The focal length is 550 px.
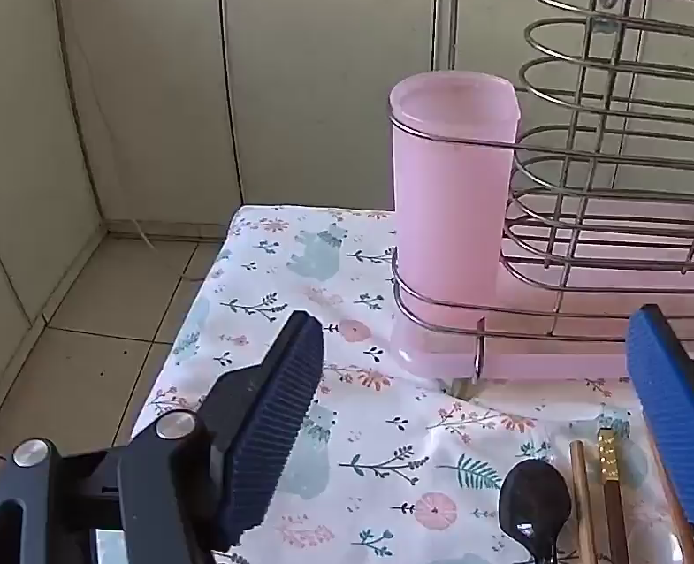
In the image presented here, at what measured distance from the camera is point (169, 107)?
101.7 cm

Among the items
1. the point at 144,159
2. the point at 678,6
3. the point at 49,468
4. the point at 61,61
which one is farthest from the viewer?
the point at 144,159

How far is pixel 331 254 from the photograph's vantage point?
0.401 metres

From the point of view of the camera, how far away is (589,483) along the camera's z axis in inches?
9.72

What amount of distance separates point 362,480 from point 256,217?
24.6cm

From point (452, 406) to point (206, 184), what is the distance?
37.16 inches

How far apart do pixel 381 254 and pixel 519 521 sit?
0.744 ft

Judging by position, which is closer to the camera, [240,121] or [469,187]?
[469,187]

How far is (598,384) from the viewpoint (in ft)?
0.972

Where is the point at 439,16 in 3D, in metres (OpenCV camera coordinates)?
(0.149, -0.456, 0.850)

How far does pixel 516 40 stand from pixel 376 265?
2.231 ft

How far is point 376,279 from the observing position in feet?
1.250

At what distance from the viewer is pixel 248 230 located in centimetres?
42.7

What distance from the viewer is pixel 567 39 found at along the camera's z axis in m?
0.843

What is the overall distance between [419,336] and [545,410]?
0.083 m

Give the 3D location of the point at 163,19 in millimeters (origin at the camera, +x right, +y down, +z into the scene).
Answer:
(-370, -463, 900)

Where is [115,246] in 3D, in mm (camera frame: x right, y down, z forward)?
(-569, -62, 1247)

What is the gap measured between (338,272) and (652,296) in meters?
0.212

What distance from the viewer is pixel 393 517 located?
0.249 m

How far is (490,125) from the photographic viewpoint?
0.211 metres

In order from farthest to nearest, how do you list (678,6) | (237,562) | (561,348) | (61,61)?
(61,61) > (678,6) > (561,348) > (237,562)

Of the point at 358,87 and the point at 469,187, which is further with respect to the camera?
the point at 358,87
